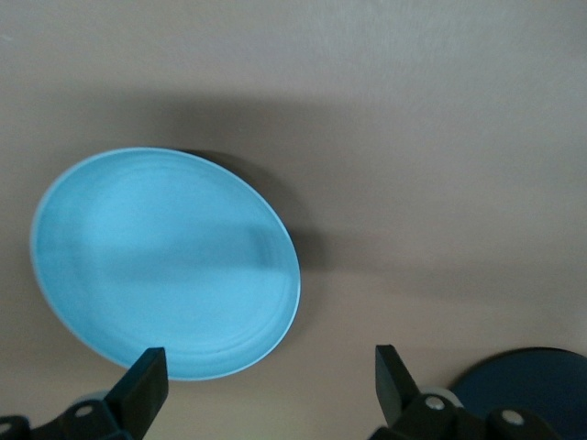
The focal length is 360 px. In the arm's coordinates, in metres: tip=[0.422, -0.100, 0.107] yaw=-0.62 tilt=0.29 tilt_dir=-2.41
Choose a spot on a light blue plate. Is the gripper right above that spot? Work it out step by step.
Light blue plate: pixel (158, 251)
Going straight down, the gripper lands at: (288, 245)
Gap right in the image: about -0.105 m
Gap up in the image: about -0.013 m
Image right, in the arm's axes = (cos(yaw), sin(yaw)) = (cos(-0.62), sin(-0.62)) = (0.814, -0.581)
Image up, in the arm's axes = (-sin(yaw), cos(yaw)) = (0.581, 0.814)
Move = gap right * image right + gap up * image up = -0.105 * (0.814, -0.581) + (-0.013) * (0.581, 0.814) = (-0.093, 0.050) m
New position = tip + move = (0.422, -0.100) + (-0.093, 0.050) = (0.329, -0.050) m
Length of the move = sqrt((-0.093)^2 + 0.050^2) = 0.106 m
Lined up (within 0.02 m)? 0.106 >= 0.02, so no
